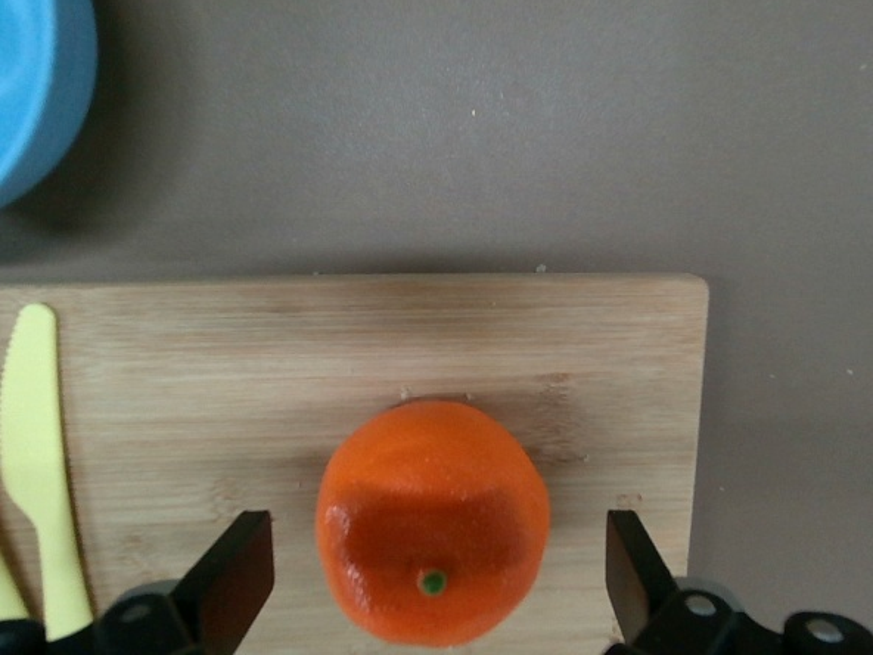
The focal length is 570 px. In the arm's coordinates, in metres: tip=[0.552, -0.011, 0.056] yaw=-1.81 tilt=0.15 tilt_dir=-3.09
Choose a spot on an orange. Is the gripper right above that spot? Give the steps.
Orange: at (434, 514)
Where the gripper would land: (440, 523)
Offset right in the image ≈ -0.002 m
Offset up in the image ≈ 0.005 m
Image right, in the arm's axes = (cos(yaw), sin(yaw)) = (cos(-1.81), sin(-1.81)) = (-0.237, -0.972)
Image up, in the arm's axes = (-sin(yaw), cos(yaw)) = (0.972, -0.237)
Move = offset right · image right + offset up · image up = -0.002 · (-0.237, -0.972) + 0.005 · (0.972, -0.237) = (0.005, 0.001) m
Goal = tip + move = (0.552, -0.011) + (0.005, 0.001) = (0.557, -0.010) m
Distance to move = √(0.005² + 0.001²) = 0.005 m
Lined up (within 0.02 m)? 0.005 < 0.02, so yes
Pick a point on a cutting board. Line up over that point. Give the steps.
Cutting board: at (214, 393)
Where the gripper would land: (440, 523)
Offset right in the image ≈ -0.081 m
Offset up in the image ≈ 0.024 m
Image right, in the arm's axes = (cos(yaw), sin(yaw)) = (cos(-1.81), sin(-1.81)) = (-0.237, -0.972)
Image up, in the arm's axes = (-sin(yaw), cos(yaw)) = (0.972, -0.237)
Move = offset right · image right + offset up · image up = -0.081 · (-0.237, -0.972) + 0.024 · (0.972, -0.237) = (0.043, 0.073) m
Goal = tip + move = (0.552, -0.011) + (0.043, 0.073) = (0.595, 0.062) m
Distance to move = √(0.043² + 0.073²) = 0.085 m
Lined up already (within 0.02 m)? 0.085 ≥ 0.02, so no
